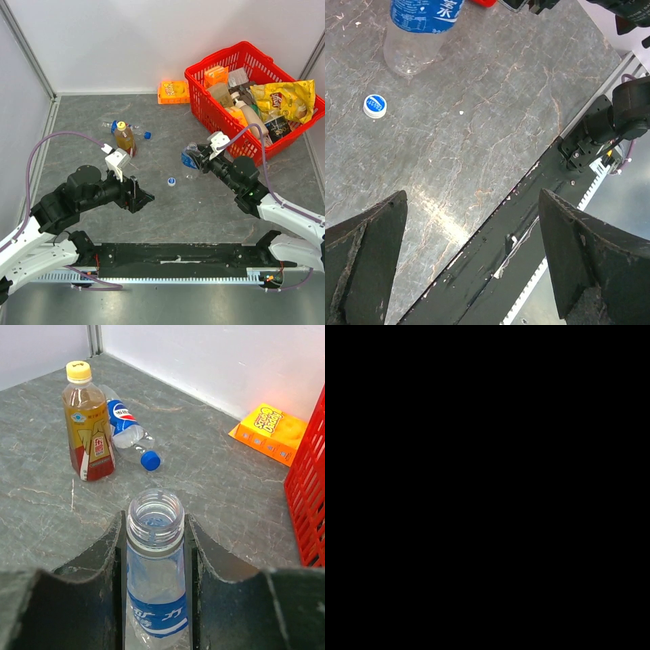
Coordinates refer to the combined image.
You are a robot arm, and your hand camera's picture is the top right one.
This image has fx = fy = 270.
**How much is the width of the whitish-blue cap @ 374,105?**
3.1 cm

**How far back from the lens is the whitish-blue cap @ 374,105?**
36.2 cm

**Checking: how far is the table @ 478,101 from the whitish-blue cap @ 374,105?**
17.1 cm

